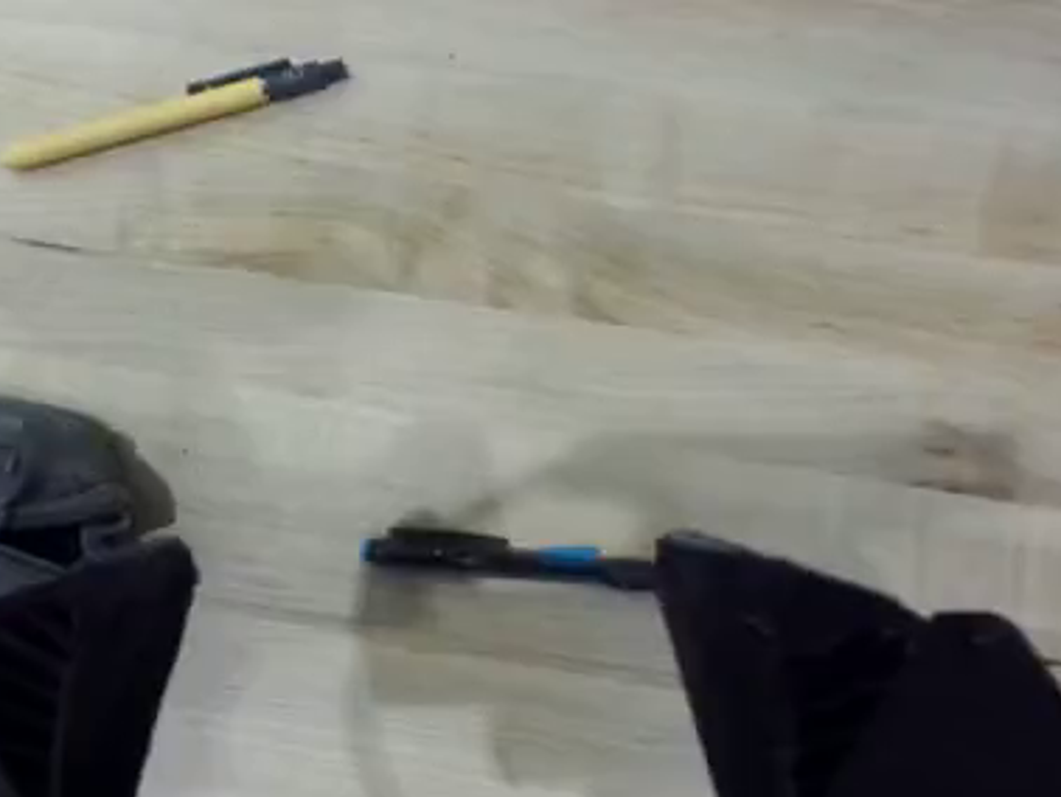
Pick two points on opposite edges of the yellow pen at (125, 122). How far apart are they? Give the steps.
Physical span ≈ 14.4 cm
Endpoints: (2, 156), (344, 63)
Span in the image = √((344 − 2)² + (156 − 63)²) = 354 px
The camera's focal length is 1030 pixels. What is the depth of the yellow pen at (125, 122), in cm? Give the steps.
Depth = focal length × physical span / span in the image = 1030 × 14.4 / 354 = 41.9 cm
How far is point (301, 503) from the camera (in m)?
0.407
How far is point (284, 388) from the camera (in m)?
0.409
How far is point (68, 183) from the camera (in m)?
0.420
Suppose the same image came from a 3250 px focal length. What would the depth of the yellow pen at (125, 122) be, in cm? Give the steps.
Depth = focal length × physical span / span in the image = 3250 × 14.4 / 354 = 132.2 cm
